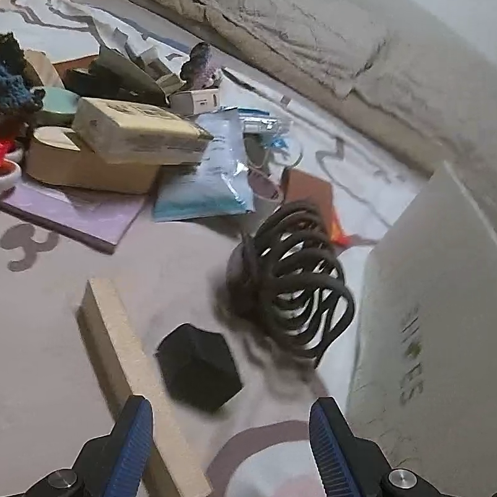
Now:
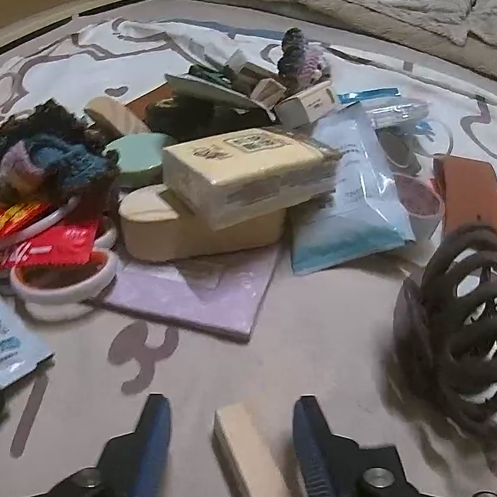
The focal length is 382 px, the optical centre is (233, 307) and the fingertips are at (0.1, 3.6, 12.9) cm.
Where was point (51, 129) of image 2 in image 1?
out of view
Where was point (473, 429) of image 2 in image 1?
[287, 346]
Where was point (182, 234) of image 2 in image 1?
[77, 166]
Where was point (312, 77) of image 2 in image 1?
[204, 83]
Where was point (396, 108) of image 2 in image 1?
[264, 120]
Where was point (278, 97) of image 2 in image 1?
[176, 88]
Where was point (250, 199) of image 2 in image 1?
[140, 147]
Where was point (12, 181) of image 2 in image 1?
out of view
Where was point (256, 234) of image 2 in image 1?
[132, 182]
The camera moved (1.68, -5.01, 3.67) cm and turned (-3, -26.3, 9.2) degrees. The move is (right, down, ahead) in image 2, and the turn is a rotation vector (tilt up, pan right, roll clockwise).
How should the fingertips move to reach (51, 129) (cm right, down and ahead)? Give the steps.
In image 1: out of view, so can't triangulate
Depth ≈ 17.0 cm
Right of the camera ≈ -9.7 cm
Down from the camera ≈ -9.5 cm
Offset = (right, down, depth) - fingertips = (-9.7, -9.5, 17.0) - (0.1, 3.6, 12.9) = (-9.8, -13.1, 4.1) cm
If I closed now, would that point be between the fingertips? no
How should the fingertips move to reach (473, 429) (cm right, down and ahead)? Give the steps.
In image 1: (287, 346)
Lens distortion: too large to triangulate
Depth ≈ 12.7 cm
Right of the camera ≈ 9.7 cm
Down from the camera ≈ 4.9 cm
Offset = (right, down, depth) - fingertips = (9.7, 4.9, 12.7) - (0.1, 3.6, 12.9) = (9.6, 1.3, -0.2) cm
If I closed now, would that point be between the fingertips? no
